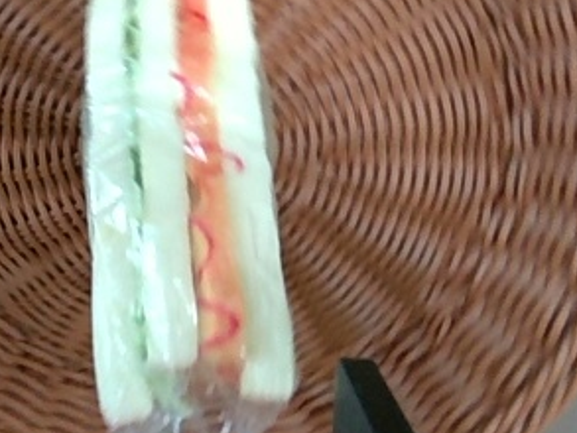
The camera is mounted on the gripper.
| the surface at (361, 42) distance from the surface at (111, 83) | 4.4 inches |
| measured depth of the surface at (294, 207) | 11.9 inches |
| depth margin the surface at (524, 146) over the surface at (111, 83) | 3.3 inches |
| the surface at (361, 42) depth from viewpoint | 11.2 inches |
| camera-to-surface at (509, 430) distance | 11.1 inches |
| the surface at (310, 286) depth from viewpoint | 12.2 inches |
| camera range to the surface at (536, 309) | 11.3 inches |
